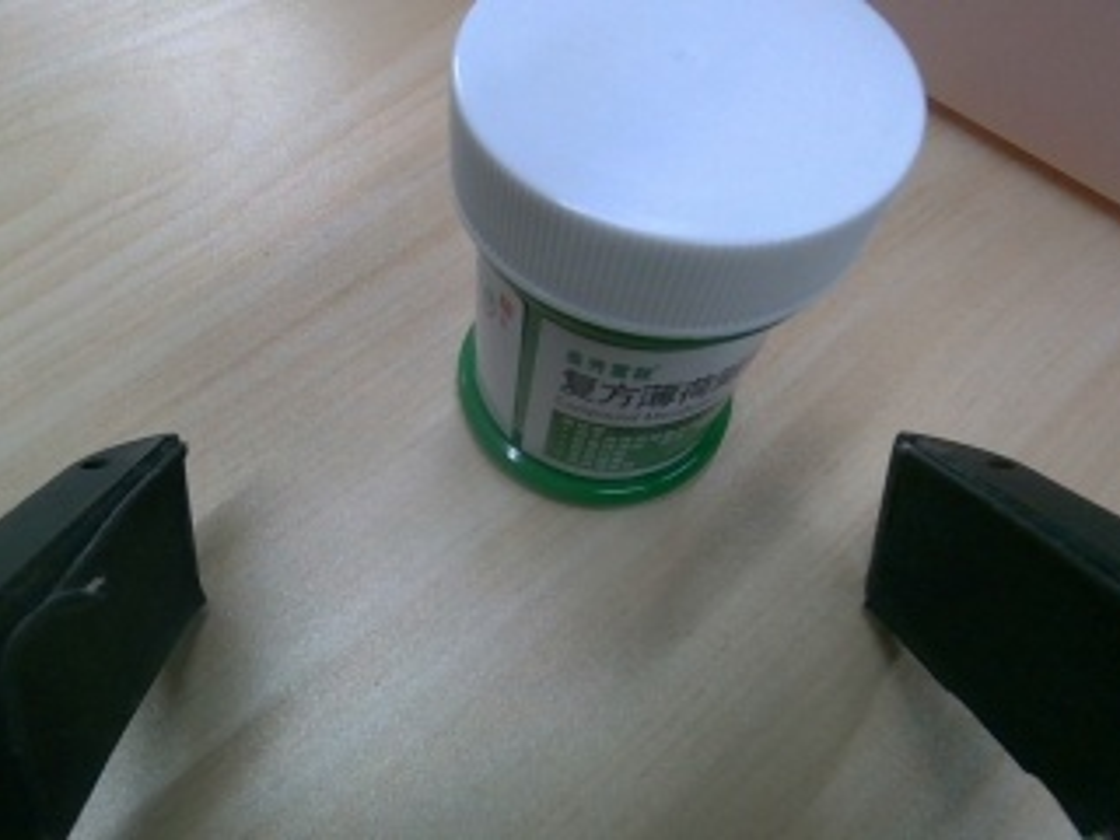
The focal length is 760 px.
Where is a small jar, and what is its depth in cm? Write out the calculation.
Pixel: (687, 131)
Edge pixels: (481, 252), (855, 252)
Apparent size = 855 − 481 = 374 px
Physical size ≈ 3.1 cm
Distance = focal length × physical size / apparent size = 760 × 3.1 / 374 = 6.3 cm
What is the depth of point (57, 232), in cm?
12.6
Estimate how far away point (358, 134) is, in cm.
13.7
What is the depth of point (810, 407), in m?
0.112
